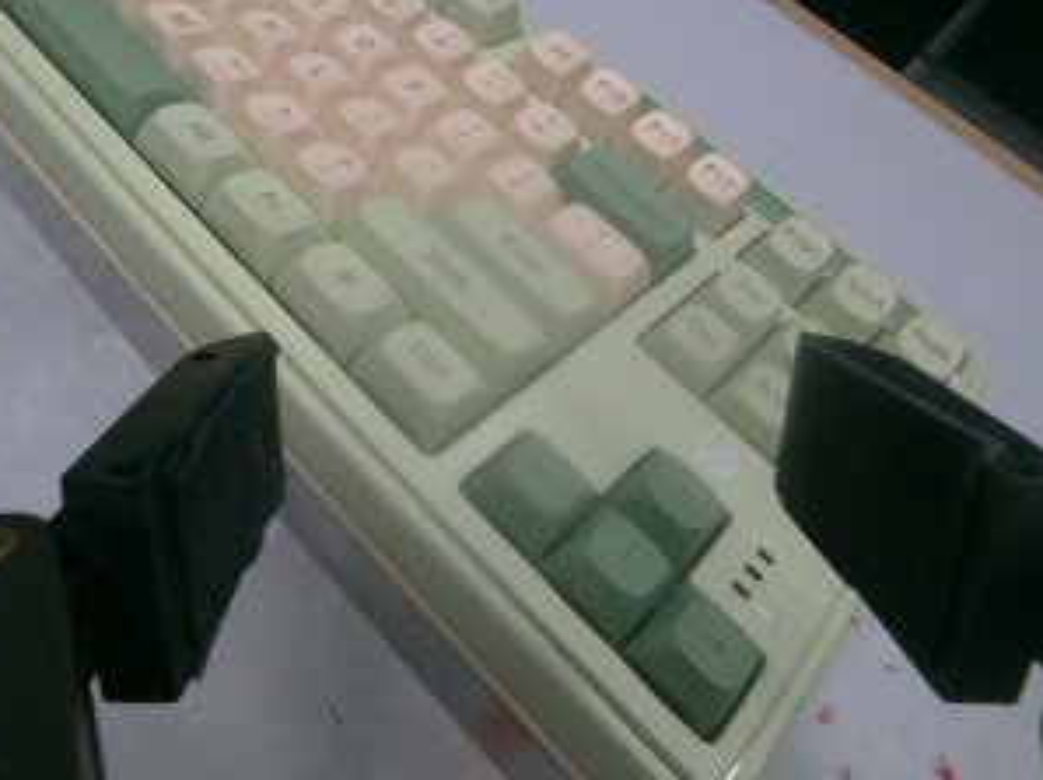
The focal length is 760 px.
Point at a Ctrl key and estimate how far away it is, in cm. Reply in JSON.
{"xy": [414, 372], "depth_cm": 13.8}
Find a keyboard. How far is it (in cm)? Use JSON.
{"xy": [362, 166], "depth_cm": 16.6}
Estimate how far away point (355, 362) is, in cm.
14.2
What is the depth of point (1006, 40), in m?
1.345
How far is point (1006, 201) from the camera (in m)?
0.346
